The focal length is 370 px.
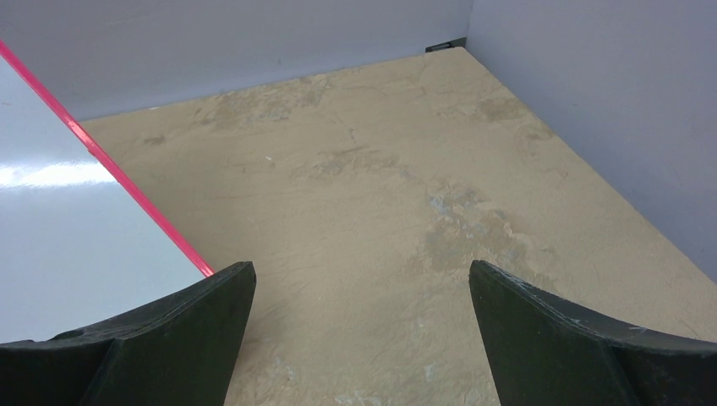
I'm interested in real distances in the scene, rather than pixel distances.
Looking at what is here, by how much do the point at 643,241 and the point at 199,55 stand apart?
498 millimetres

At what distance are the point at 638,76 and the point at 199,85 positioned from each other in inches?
18.60

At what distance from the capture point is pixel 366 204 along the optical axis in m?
0.321

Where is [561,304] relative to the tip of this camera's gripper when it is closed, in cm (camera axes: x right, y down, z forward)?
(5.4, 0.0, -5.1)

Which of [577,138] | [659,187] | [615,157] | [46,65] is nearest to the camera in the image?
[659,187]

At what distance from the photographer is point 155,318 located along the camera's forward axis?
8.5cm

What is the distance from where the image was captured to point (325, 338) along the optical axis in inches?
9.60

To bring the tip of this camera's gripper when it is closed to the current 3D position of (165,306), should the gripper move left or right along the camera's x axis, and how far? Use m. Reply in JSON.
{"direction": "left", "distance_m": 0.049}

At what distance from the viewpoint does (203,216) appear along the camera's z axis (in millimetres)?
320

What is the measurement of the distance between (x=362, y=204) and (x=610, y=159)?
238mm

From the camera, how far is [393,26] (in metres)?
0.493

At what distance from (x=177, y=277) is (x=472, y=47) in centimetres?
49.3

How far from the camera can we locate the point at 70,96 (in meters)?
0.434

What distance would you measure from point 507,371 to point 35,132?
273 mm

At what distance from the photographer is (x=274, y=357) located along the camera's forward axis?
0.779 feet

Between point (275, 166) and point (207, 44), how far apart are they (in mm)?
203

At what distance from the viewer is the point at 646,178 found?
1.016 feet

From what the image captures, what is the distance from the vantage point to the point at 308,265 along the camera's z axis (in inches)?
11.12

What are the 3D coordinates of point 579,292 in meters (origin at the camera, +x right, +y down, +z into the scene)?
(0.151, 0.059, 0.257)

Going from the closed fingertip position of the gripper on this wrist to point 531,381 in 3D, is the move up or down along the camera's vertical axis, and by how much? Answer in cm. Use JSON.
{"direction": "down", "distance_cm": 1.7}

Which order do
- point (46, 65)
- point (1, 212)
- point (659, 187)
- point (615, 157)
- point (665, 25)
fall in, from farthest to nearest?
point (46, 65) → point (615, 157) → point (659, 187) → point (665, 25) → point (1, 212)

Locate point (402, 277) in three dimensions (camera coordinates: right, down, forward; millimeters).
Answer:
(28, 51, 272)

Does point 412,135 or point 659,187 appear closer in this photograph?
point 659,187

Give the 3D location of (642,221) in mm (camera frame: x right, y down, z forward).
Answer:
(225, 11, 295)

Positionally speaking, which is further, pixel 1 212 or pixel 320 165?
pixel 320 165

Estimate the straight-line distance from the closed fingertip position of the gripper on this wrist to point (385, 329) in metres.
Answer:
0.114

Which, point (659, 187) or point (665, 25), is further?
point (659, 187)
